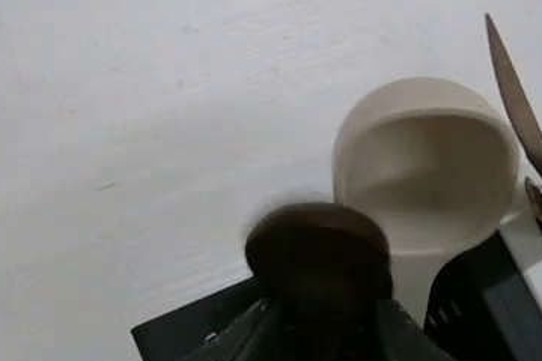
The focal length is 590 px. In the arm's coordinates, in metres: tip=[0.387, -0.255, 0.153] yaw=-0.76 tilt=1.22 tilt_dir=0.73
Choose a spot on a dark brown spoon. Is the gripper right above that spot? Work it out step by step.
Dark brown spoon: pixel (318, 247)
Where the gripper would land: (324, 311)
Offset right in the picture ≈ -0.004 m
Offset up in the picture ≈ 0.010 m
Picture right, in the arm's axes = (cos(yaw), sin(yaw)) = (cos(-0.76), sin(-0.76)) = (0.725, -0.689)
Picture up, in the arm's axes = (-sin(yaw), cos(yaw)) = (0.689, 0.725)
Move = offset right × picture right + offset up × picture up = -0.004 × (0.725, -0.689) + 0.010 × (0.689, 0.725) = (0.004, 0.010) m
Goal = tip + move = (0.387, -0.255) + (0.004, 0.010) = (0.391, -0.245) m
Length of the move = √(0.004² + 0.010²) = 0.011 m
Lined up (within 0.02 m)? 0.011 < 0.02, so yes
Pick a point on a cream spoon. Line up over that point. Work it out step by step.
Cream spoon: pixel (426, 164)
Where the gripper would land: (324, 311)
Offset right in the picture ≈ 0.021 m
Offset up in the picture ≈ 0.031 m
Picture right, in the arm's axes = (cos(yaw), sin(yaw)) = (cos(-0.76), sin(-0.76)) = (0.725, -0.689)
Picture up, in the arm's axes = (-sin(yaw), cos(yaw)) = (0.689, 0.725)
Move = offset right × picture right + offset up × picture up = 0.021 × (0.725, -0.689) + 0.031 × (0.689, 0.725) = (0.037, 0.008) m
Goal = tip + move = (0.387, -0.255) + (0.037, 0.008) = (0.424, -0.247) m
Length of the move = √(0.037² + 0.008²) = 0.038 m
Lined up already (within 0.02 m)? 0.038 ≥ 0.02, so no
